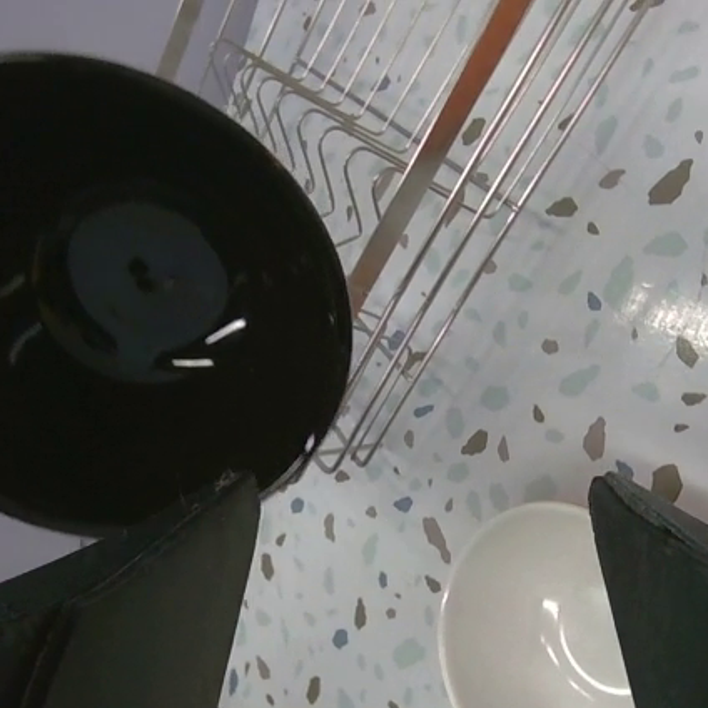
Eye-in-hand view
is the black bowl @ 116,311 farther from the camera than the white bowl @ 531,653 or closer? one word please -> closer
Which lateral direction decreases the gripper's distance from the white bowl @ 531,653? -> right
Where the black bowl @ 116,311 is the reference, is the white bowl @ 531,653 right or left of it in the photo? -> right
